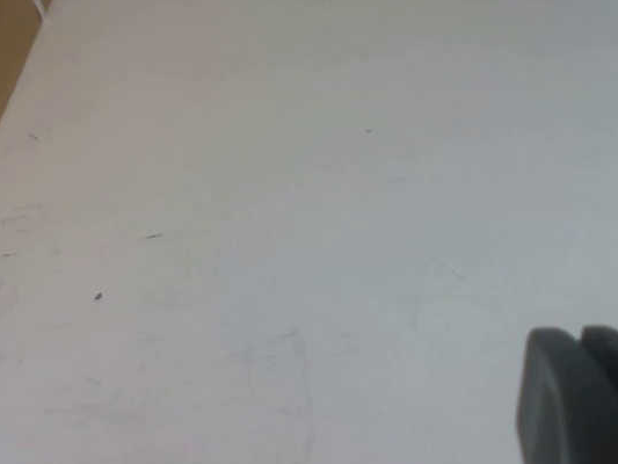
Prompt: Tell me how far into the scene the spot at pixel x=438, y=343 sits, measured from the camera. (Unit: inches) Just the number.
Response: 11

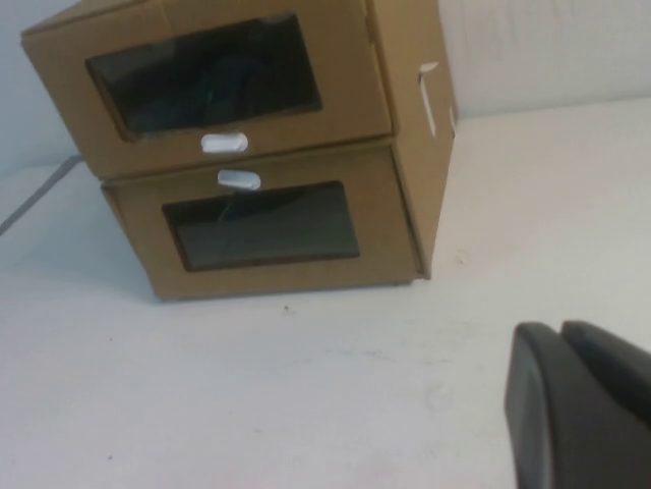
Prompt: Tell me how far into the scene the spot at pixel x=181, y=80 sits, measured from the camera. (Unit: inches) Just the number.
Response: 19

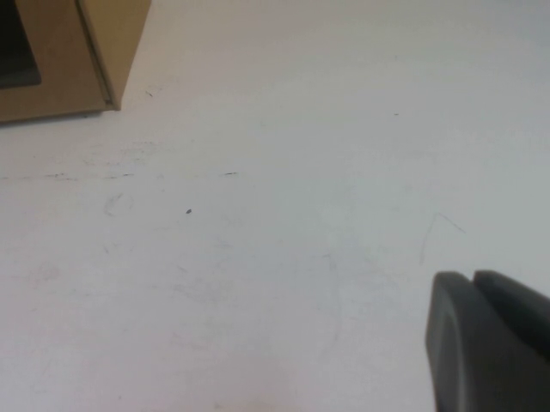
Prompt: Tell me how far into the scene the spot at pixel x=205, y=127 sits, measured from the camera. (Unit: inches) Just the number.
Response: 17

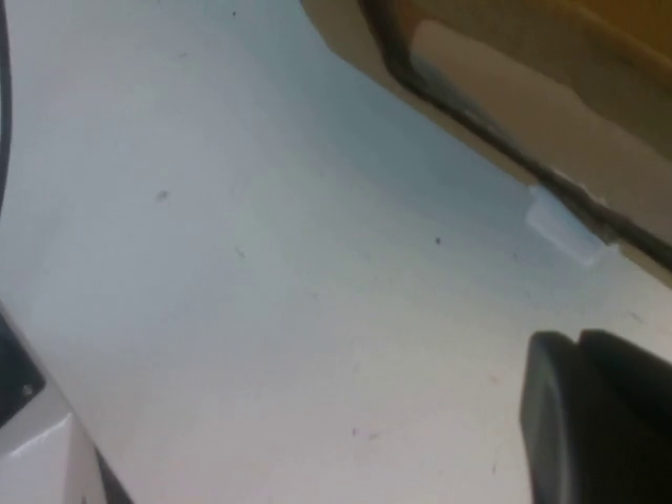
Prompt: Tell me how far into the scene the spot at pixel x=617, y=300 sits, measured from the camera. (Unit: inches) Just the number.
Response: 15

